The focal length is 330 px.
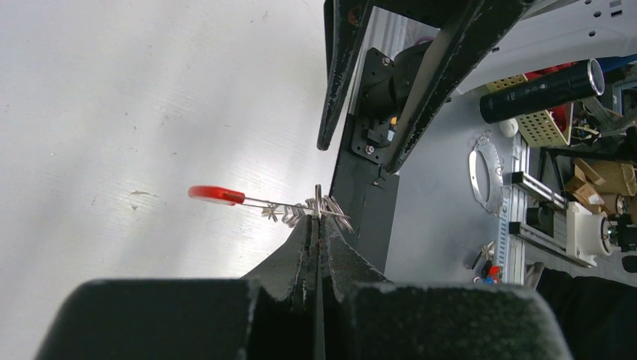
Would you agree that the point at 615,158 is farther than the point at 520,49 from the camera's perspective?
Yes

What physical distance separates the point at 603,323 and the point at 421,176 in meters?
0.64

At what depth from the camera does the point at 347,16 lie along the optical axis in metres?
0.12

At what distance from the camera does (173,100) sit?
375 mm

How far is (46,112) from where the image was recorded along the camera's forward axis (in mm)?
309

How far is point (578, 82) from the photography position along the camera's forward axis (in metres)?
0.58

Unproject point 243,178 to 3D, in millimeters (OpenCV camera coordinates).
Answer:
(-100, -6, 411)

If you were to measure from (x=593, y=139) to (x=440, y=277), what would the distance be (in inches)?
127.72

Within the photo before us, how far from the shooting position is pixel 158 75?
369 mm

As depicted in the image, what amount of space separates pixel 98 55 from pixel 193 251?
232 mm

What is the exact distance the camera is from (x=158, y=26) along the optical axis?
37.5cm

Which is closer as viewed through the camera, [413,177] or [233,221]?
[233,221]

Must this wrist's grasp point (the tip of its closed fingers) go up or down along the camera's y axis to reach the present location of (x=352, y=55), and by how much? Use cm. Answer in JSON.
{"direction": "up", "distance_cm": 6.7}

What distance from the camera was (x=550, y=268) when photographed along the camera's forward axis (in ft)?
3.11

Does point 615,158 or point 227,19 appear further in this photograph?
point 615,158

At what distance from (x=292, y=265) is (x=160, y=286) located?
0.06 metres

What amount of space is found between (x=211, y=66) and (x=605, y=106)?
12.420 ft

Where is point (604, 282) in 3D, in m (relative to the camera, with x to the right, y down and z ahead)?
(0.767, 0.271, 0.877)

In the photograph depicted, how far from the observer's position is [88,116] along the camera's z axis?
32.7cm

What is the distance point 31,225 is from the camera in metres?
0.29

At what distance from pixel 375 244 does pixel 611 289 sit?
770mm

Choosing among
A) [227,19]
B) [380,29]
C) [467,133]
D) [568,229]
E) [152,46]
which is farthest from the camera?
[568,229]

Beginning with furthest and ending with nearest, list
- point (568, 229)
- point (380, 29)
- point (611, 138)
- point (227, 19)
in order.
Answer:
point (611, 138), point (568, 229), point (380, 29), point (227, 19)

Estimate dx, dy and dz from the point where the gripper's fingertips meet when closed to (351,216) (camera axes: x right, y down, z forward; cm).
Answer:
(4.5, 3.3, 35.1)

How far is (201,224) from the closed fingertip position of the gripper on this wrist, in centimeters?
26.8

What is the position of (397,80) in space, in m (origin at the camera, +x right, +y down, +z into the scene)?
(0.104, -0.142, 0.453)

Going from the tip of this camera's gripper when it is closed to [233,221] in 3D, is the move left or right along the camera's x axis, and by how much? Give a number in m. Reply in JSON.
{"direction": "left", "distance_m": 0.108}
